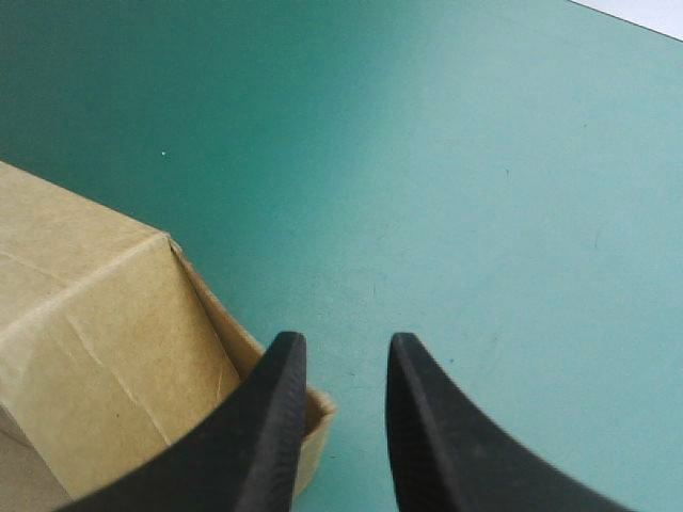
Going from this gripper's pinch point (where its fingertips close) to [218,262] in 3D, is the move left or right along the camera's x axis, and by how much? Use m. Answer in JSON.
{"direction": "left", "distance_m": 0.098}

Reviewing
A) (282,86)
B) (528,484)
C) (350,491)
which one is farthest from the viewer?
(282,86)

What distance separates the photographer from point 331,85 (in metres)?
0.489

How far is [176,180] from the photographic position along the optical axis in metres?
0.447

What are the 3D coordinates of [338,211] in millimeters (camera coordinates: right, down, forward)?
(-1, -16, 437)

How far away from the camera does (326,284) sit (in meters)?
0.412

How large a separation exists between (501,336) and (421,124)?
19.6 centimetres

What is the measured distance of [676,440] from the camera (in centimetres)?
36.8

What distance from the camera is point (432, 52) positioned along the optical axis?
0.505 meters

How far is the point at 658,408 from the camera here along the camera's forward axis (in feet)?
1.235

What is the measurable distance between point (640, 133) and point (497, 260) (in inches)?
7.22

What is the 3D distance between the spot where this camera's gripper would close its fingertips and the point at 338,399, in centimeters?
27.0

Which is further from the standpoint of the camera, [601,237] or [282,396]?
[601,237]

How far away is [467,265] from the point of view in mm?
419

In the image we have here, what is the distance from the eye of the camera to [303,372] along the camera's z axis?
11.1cm

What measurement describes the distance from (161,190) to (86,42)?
7.22 inches

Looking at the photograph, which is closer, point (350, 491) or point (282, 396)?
point (282, 396)

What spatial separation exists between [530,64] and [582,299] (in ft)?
0.749

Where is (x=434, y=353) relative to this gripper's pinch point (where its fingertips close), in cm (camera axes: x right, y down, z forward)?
(6.8, 5.8, 26.8)

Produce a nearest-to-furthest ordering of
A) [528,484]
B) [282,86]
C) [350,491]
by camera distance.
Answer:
[528,484]
[350,491]
[282,86]

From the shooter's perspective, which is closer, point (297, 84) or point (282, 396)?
point (282, 396)

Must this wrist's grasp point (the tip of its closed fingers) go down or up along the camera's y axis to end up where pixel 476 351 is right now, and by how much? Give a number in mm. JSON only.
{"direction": "down", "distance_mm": 57}

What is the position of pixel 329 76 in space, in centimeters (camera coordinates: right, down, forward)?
(-1.0, -14.5, 49.3)

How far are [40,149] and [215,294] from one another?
0.681 feet

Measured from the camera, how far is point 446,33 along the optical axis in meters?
0.515

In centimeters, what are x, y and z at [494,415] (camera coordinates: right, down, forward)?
(10.8, 13.0, 37.3)

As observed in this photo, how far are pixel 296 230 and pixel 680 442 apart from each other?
0.315 metres
